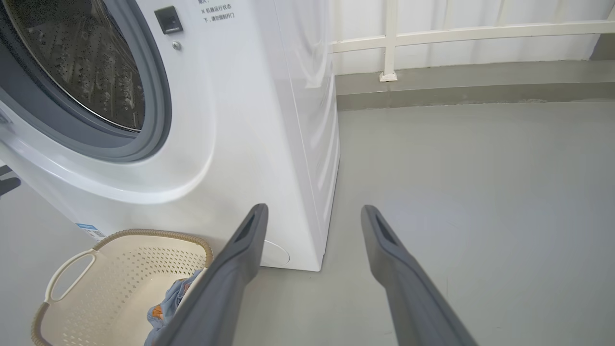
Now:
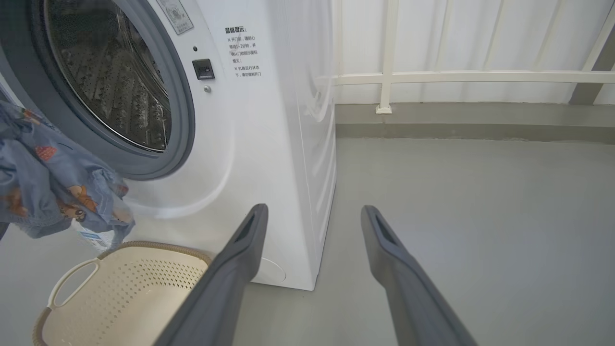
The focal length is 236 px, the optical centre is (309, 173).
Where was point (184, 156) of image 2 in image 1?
[164, 132]
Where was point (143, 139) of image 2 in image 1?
[131, 122]
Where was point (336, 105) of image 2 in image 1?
[337, 76]
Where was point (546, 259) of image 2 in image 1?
[571, 227]
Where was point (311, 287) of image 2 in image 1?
[317, 268]
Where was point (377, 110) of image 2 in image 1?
[381, 78]
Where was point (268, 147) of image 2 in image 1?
[254, 113]
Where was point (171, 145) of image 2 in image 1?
[148, 121]
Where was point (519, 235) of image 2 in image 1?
[540, 202]
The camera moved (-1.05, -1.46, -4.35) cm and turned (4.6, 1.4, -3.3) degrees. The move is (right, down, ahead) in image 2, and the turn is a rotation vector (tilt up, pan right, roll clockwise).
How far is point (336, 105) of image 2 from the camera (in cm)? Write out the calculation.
In image 1: (337, 76)
Lens distortion: small
Without the rotation = (337, 76) rotated by (-4.6, -1.4, 3.3) degrees = (335, 99)
Disparity in y = 99 − 105 = -6 px, too small to triangulate
Estimated depth ≈ 115.2 cm
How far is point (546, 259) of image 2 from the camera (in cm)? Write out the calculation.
In image 1: (571, 227)
Lens distortion: too large to triangulate
Estimated depth ≈ 50.8 cm
